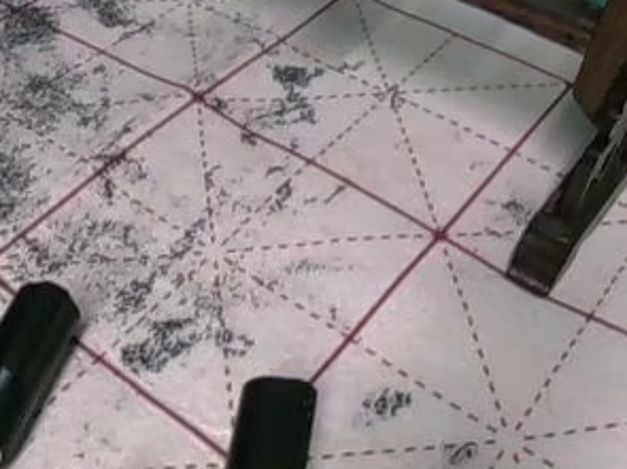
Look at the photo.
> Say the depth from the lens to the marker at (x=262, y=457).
~19.1 centimeters.
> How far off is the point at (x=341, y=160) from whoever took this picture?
~28.7 centimeters.
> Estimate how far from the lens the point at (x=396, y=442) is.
~21.8 centimeters.
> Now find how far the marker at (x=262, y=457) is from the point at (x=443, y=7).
~22.8 centimeters.
